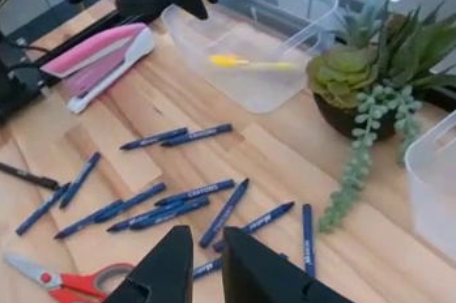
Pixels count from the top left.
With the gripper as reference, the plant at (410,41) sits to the right.
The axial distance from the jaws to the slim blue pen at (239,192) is 29.7 centimetres.
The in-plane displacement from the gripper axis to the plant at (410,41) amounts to 18.7 centimetres to the right and 3.4 centimetres up.
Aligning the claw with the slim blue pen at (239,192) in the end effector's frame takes 6.0 centimetres to the right and 11.6 centimetres down.
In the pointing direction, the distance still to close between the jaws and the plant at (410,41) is 26.5 centimetres.
